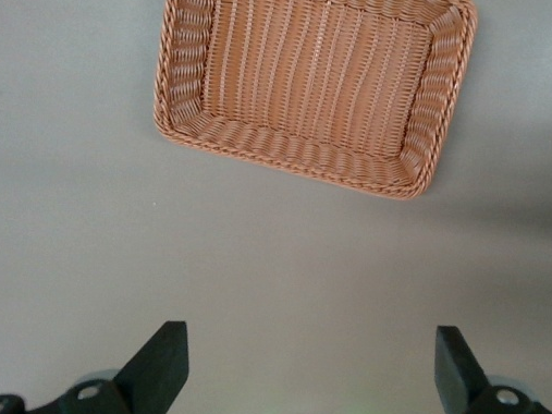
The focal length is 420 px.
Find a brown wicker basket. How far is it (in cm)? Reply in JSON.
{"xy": [309, 63], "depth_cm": 53.7}
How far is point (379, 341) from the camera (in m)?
0.638
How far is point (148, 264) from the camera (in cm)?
61.8
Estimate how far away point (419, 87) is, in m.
0.540
